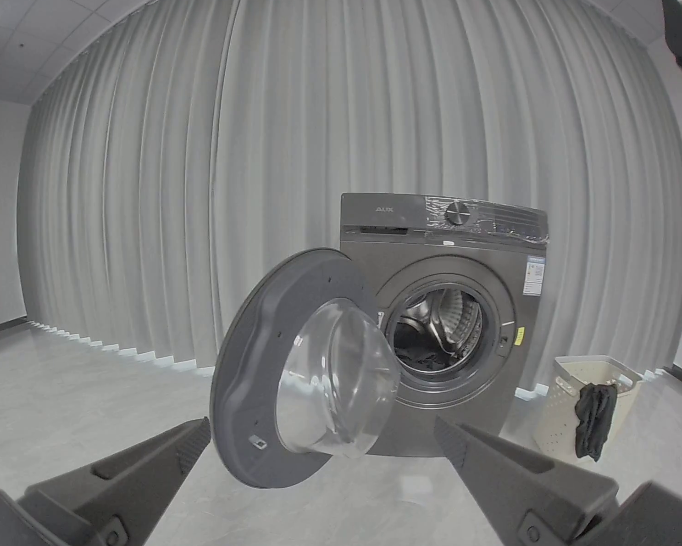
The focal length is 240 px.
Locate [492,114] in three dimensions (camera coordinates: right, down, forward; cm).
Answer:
(71.6, -75.6, 91.7)

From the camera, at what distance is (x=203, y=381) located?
3.500 ft

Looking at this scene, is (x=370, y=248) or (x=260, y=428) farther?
(x=370, y=248)

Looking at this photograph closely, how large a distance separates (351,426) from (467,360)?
0.554m

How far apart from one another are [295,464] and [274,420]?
0.436 feet

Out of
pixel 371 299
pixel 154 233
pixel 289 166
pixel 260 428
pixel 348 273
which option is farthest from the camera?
pixel 154 233

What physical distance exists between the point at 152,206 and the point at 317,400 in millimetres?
1405

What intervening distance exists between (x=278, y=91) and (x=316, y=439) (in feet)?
4.282

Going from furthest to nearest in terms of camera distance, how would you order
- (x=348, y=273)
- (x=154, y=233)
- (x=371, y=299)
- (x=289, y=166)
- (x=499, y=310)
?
1. (x=154, y=233)
2. (x=289, y=166)
3. (x=499, y=310)
4. (x=371, y=299)
5. (x=348, y=273)

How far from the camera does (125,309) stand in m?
1.188

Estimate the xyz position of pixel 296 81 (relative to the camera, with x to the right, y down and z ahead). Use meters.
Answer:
(-0.183, -0.896, 0.941)

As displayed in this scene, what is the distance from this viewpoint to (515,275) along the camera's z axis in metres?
0.586

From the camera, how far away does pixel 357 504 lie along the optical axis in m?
0.499

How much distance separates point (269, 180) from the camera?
3.310 ft

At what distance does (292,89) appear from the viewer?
37.32 inches

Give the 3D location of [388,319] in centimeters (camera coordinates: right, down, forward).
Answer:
(13.1, 12.5, 63.8)

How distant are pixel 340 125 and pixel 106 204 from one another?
151.5 centimetres

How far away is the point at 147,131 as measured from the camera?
1016 mm

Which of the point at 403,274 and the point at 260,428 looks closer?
the point at 260,428

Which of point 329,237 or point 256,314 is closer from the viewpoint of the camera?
point 256,314

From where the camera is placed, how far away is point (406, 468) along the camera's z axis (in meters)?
0.637

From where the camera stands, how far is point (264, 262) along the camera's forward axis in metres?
1.034

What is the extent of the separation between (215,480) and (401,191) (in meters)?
1.305
